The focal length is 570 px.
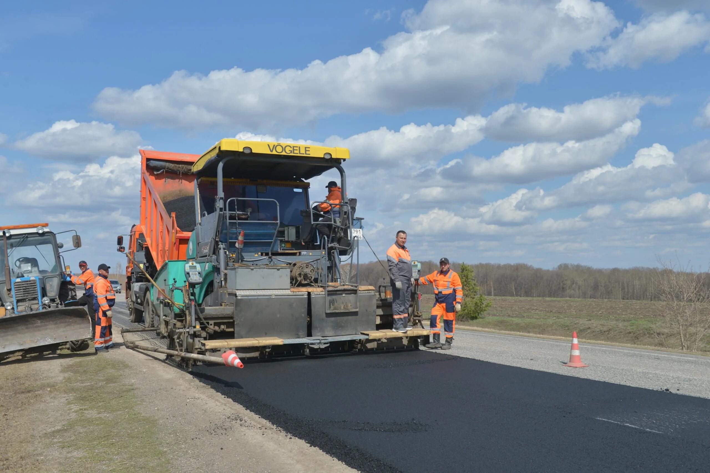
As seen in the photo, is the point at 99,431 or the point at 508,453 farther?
the point at 99,431

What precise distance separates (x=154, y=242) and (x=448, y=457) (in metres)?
8.37

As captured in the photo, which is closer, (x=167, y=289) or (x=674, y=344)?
(x=167, y=289)

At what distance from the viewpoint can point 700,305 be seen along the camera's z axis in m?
17.6

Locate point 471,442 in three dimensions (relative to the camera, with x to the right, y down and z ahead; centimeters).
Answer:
(83, 148, 413)

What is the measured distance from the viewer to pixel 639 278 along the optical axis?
61.4 m

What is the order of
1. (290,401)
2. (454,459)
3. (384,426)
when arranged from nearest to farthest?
(454,459), (384,426), (290,401)

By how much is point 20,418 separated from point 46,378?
7.38 ft

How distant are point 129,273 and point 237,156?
7.25 m

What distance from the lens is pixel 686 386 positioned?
250 inches

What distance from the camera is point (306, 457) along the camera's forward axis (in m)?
3.91

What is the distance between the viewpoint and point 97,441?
171 inches

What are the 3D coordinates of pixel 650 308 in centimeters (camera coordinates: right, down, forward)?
(2205, 537, 4288)

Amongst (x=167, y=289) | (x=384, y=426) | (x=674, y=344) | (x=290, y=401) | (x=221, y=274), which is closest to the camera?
(x=384, y=426)

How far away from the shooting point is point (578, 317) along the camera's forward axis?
113 ft

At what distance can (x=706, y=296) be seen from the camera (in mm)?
17641

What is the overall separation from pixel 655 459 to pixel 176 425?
357 centimetres

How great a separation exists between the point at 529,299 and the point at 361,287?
172 ft

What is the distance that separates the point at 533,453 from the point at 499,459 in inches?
11.1

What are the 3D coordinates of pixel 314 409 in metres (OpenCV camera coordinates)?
(-0.36, 1.54, 5.10)

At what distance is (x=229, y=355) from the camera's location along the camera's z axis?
5.53m

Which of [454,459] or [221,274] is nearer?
[454,459]

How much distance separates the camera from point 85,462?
3.85m
